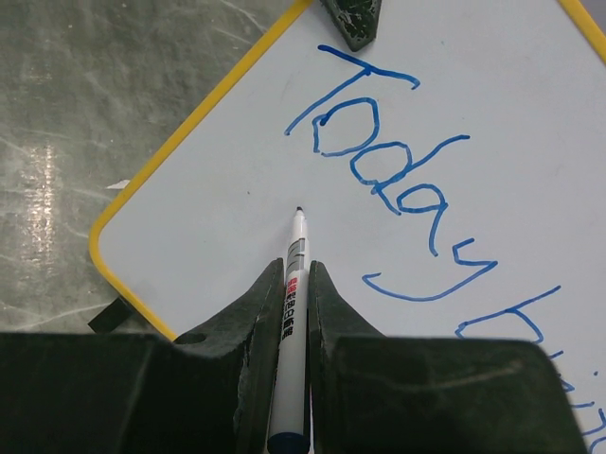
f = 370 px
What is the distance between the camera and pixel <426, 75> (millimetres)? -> 178 millimetres
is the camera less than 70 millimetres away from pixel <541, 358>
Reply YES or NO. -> YES
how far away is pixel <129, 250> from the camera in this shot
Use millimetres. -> 219 millimetres
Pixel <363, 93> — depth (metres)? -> 0.184 metres
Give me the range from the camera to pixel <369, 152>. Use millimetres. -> 191 millimetres
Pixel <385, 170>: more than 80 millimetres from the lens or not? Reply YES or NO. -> YES
